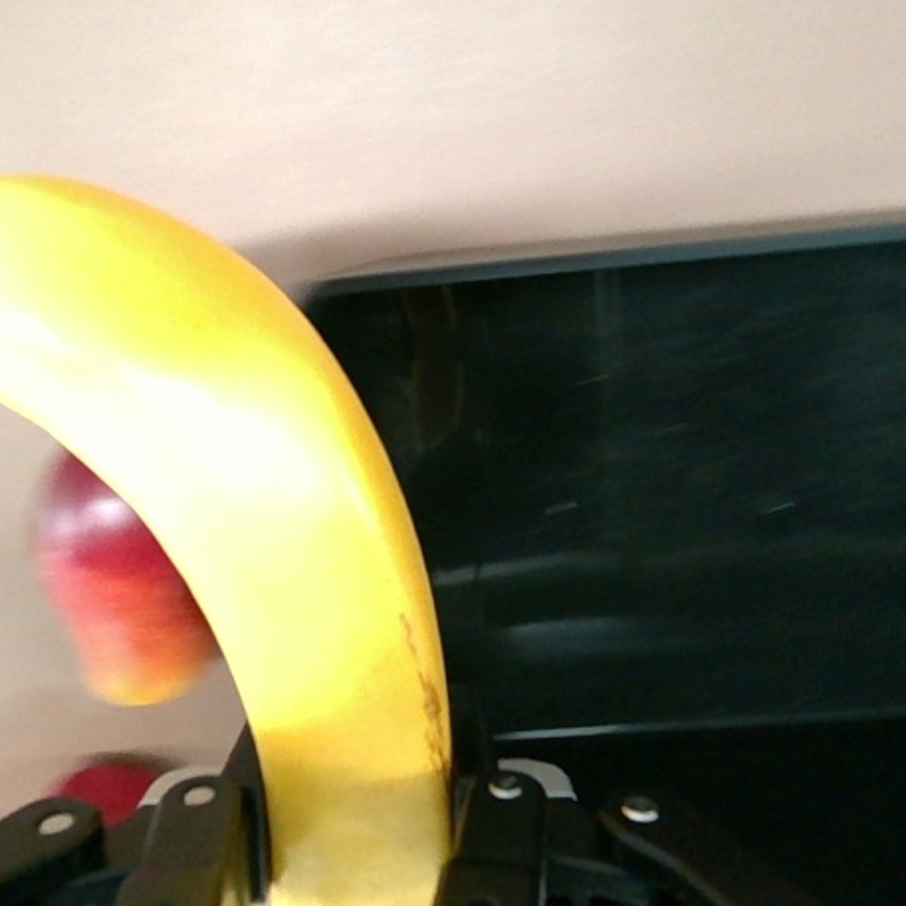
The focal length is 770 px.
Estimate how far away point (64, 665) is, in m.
0.352
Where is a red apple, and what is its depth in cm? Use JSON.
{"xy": [139, 629], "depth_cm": 27.8}
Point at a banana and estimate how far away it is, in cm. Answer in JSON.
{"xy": [117, 326], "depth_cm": 9.0}
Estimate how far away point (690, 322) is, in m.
0.284
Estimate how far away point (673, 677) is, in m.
0.342
